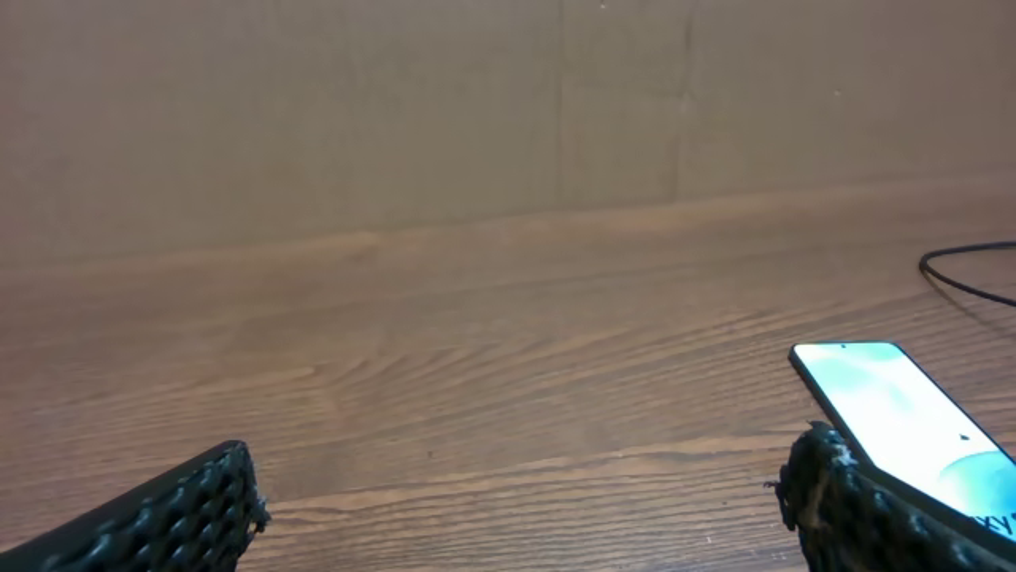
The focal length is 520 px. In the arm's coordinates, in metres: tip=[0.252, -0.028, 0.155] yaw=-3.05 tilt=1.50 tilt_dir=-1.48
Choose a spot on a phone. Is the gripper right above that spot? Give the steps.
Phone: at (908, 429)
Where the gripper would land: below the picture
Error right in the picture ≈ 0.230 m
Error up in the picture ≈ 0.153 m
Picture right, in the arm's axes = (cos(yaw), sin(yaw)) = (cos(-3.05), sin(-3.05)) = (-0.996, -0.091)
Picture up, in the arm's axes = (-sin(yaw), cos(yaw)) = (0.091, -0.996)
Move = error right * picture right + error up * picture up = 0.230 * (-0.996, -0.091) + 0.153 * (0.091, -0.996) = (-0.215, -0.173) m
New position = tip + move = (0.252, -0.028) + (-0.215, -0.173) = (0.037, -0.201) m
Length of the move = sqrt((-0.215)^2 + (-0.173)^2) = 0.276 m
Lined up (within 0.02 m)? 0.276 >= 0.02, so no
